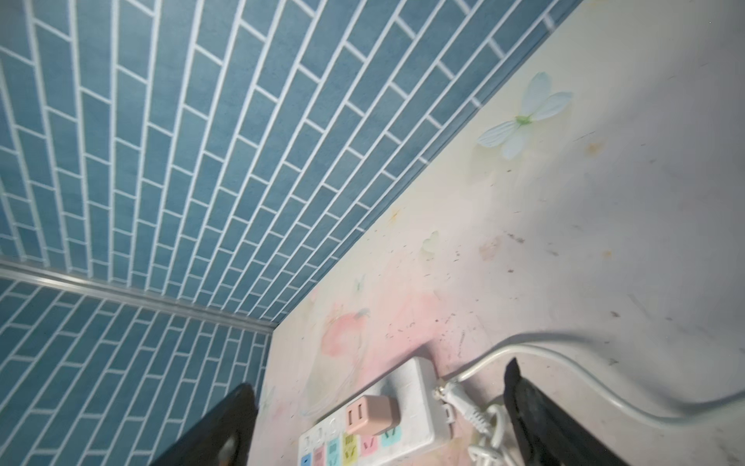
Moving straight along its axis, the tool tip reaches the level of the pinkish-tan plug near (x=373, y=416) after 11 cm.
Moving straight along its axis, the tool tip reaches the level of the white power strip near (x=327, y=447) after 16 cm.
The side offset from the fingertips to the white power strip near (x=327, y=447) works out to 7 cm to the left.
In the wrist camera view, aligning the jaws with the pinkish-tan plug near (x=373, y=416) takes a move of 0 cm to the left and 19 cm down.
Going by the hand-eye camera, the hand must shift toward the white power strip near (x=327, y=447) down.
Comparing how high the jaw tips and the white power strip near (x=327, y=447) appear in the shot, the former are higher.
